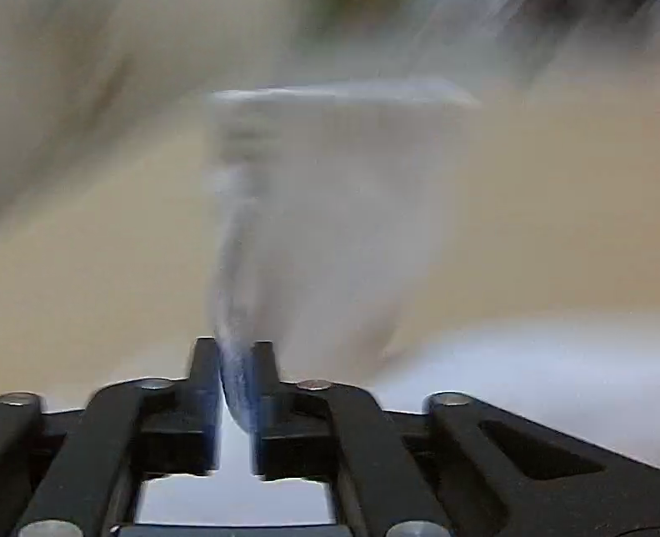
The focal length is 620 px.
**between the point at (148, 48) and the point at (566, 160) which is further from camera
Reply in plain English.**
Probably the point at (148, 48).

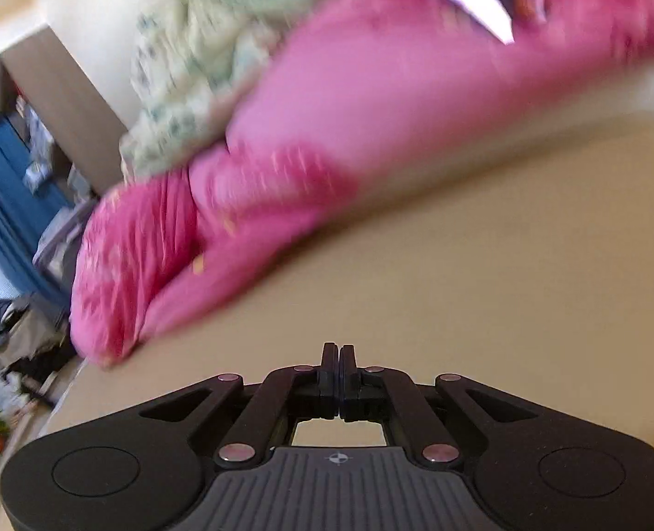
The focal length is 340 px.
**between the point at (533, 287) and the point at (233, 30) which is further from camera
Reply in plain English.**
Probably the point at (233, 30).

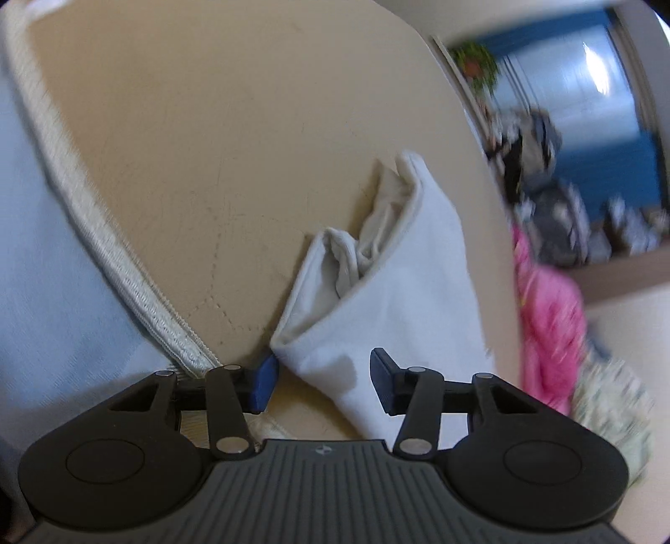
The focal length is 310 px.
**between the point at (581, 352) and the point at (238, 199) which is further from camera
Reply in plain English.**
Probably the point at (581, 352).

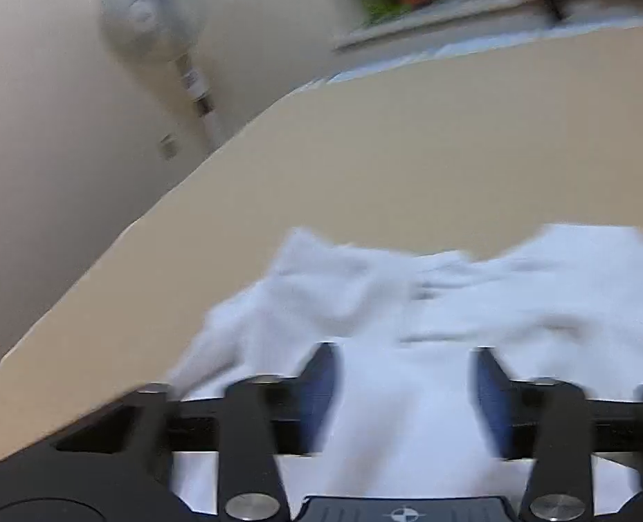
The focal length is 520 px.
**between the point at (196, 139) and the point at (313, 106) which is further from camera
Reply in plain English.**
Probably the point at (196, 139).

